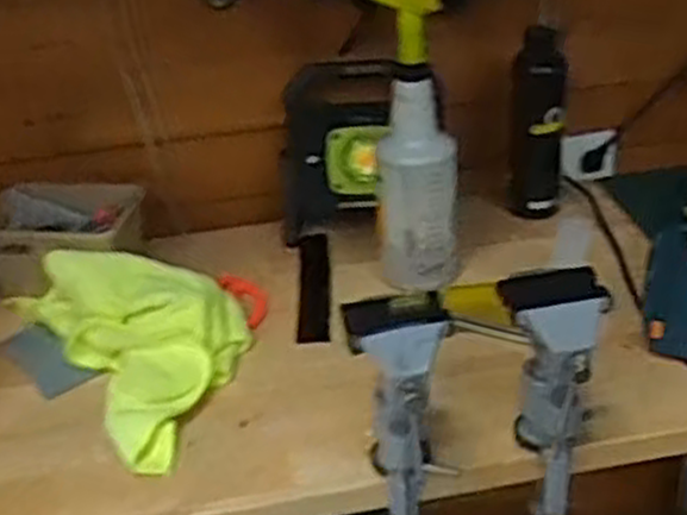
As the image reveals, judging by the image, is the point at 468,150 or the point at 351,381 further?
the point at 468,150

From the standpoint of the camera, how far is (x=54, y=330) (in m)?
0.970

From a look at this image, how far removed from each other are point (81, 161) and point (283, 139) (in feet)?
0.808

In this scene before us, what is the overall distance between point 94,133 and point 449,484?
606mm

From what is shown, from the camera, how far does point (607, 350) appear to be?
0.878 metres

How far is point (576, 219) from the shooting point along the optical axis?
42.21 inches

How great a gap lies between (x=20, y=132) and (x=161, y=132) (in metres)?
0.159

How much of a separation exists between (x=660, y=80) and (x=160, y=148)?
0.610 metres

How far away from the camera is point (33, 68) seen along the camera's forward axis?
1.068 metres

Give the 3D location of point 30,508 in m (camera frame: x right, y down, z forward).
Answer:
(-0.248, 0.199, 0.768)

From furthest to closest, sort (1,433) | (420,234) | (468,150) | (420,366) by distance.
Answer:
(468,150)
(420,234)
(1,433)
(420,366)

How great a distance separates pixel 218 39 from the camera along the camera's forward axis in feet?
3.497

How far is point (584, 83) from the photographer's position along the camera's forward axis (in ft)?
3.588

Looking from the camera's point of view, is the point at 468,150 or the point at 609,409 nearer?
the point at 609,409

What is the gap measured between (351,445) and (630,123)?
59.9cm

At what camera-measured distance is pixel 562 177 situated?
1.145m

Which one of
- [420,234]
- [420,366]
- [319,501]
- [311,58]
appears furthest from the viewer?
[311,58]

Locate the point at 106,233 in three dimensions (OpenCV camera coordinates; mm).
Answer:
(-237, -24, 956)

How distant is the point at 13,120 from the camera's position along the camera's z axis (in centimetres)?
109.3

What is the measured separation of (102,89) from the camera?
108.9 centimetres

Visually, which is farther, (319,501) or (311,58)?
(311,58)

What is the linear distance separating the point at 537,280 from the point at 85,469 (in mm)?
400

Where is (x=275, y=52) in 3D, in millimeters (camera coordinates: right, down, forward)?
(-76, -230, 1058)
